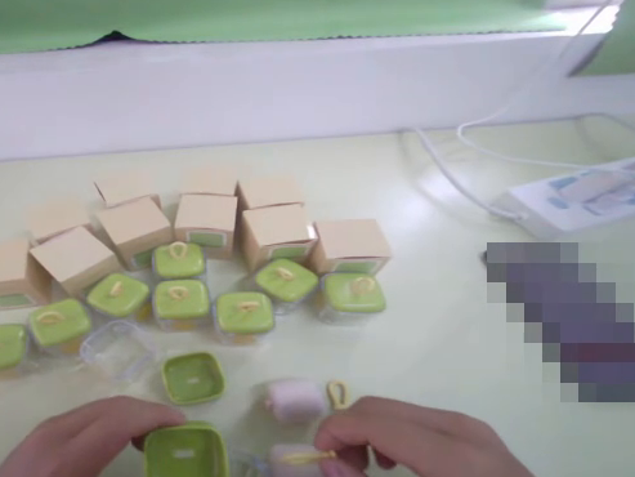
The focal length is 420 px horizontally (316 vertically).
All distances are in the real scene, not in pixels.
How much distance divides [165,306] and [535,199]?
0.392 metres

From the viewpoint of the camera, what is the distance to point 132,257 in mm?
347

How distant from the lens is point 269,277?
1.121ft

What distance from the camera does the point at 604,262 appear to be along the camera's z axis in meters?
0.436

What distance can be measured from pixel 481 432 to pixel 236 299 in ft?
0.569

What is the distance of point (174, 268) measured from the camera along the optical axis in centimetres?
34.1

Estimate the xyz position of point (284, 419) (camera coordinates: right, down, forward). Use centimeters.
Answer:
(-2.4, 15.8, 29.1)

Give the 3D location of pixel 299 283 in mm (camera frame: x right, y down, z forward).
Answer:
(-17, 48, 352)

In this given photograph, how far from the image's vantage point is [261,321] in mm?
325

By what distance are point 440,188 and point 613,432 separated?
312mm

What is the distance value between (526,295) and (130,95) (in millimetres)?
454

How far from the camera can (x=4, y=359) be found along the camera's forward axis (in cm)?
25.5

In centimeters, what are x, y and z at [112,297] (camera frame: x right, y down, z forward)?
(-15.8, 6.3, 30.3)

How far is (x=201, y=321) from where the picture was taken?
0.331 metres

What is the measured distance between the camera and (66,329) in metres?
0.281

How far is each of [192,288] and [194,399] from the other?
108 mm

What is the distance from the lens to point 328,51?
46.6 centimetres

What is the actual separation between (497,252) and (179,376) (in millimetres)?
327
